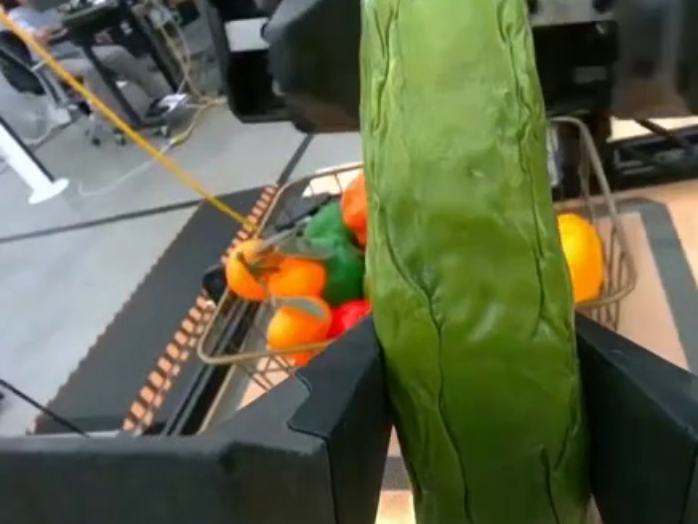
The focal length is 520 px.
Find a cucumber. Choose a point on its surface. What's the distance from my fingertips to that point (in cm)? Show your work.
Where the fingertips would meet: at (474, 341), depth ≈ 11.0 cm
Cucumber: at (471, 295), depth ≈ 7.8 cm
Ahead = object depth - fingertip depth = 7.8 - 11.0 = -3.2 cm
Right of the fingertips ≈ -0.3 cm
Down from the fingertips ≈ -1.2 cm
Straight-line distance = √(ahead² + right² + down²) = √((-3.2)² + (-0.3)² + (-1.2)²) = 3.4 cm
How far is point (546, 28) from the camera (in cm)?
15.4
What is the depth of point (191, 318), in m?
2.059
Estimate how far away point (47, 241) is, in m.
3.160
